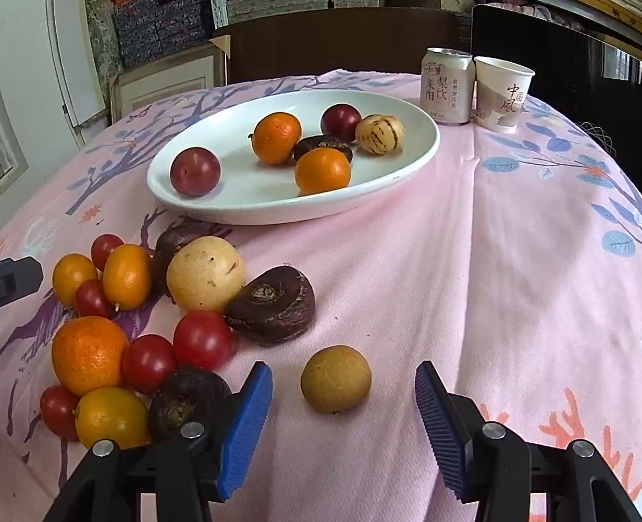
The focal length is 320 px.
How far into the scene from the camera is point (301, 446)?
0.380ft

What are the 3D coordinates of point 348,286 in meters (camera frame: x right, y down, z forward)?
(0.015, 0.014, 0.175)

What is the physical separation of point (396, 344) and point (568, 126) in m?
0.42

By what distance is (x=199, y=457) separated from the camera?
0.216 feet

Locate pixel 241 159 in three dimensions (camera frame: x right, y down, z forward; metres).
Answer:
(-0.077, -0.097, 0.292)

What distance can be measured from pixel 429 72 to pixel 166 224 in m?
0.31

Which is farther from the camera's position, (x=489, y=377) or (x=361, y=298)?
(x=361, y=298)

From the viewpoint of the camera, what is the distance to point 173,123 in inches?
17.23

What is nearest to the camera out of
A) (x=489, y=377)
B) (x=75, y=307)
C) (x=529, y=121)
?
(x=489, y=377)

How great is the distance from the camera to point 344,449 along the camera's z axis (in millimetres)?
112

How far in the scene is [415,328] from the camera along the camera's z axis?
0.15m

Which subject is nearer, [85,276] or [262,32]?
[85,276]

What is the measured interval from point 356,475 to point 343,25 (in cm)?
118.9

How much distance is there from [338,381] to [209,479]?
0.217 feet

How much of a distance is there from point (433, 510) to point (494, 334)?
0.289 feet

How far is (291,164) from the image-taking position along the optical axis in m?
0.27

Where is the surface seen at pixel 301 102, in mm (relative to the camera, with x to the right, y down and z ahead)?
(-25, -189, 351)

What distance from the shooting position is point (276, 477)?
0.11 meters

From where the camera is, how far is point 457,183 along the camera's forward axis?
237mm

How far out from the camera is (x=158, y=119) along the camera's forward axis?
1.579 ft

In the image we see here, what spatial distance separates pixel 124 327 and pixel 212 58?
1190 millimetres

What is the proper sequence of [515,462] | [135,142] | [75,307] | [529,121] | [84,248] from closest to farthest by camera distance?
[515,462]
[75,307]
[84,248]
[529,121]
[135,142]

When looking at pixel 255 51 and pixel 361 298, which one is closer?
pixel 361 298
